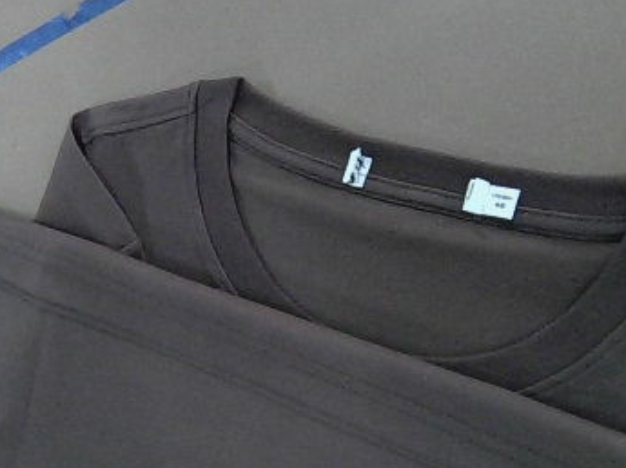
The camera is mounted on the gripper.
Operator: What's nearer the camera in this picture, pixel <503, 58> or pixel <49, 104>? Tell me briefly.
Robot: Looks like pixel <503, 58>.
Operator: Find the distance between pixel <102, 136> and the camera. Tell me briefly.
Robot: Its depth is about 37.6 centimeters.
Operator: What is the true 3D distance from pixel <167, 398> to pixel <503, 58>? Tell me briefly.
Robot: Roughly 19.5 centimeters.
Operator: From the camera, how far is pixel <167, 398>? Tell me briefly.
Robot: Close to 35.8 centimeters.
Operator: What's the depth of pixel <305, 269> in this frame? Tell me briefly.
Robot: Its depth is about 34.6 centimeters.
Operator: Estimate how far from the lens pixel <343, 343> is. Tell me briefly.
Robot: Depth: 32.9 centimeters.
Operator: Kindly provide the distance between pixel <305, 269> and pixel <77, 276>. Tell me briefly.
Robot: I get 10.7 centimeters.
